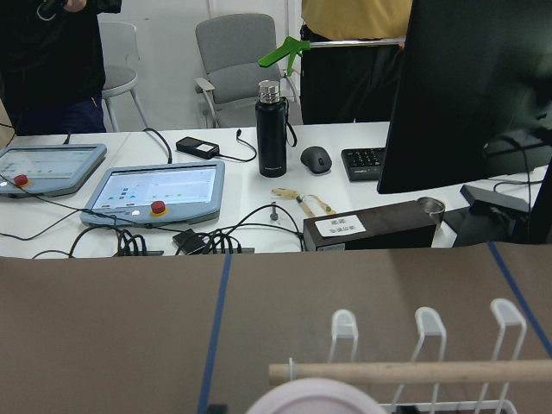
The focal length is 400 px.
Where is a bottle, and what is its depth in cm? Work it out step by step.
Location: (272, 129)
Opposite edges: (273, 81), (278, 176)
Span in the image = sqrt((278 - 273)**2 + (176 - 81)**2) = 95 px
Real span ~ 22.8 cm
Distance = focal length * real span / span in the image = 400 * 22.8 / 95 = 96.0 cm
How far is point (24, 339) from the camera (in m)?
0.501
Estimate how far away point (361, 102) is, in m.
1.301
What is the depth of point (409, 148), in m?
0.627
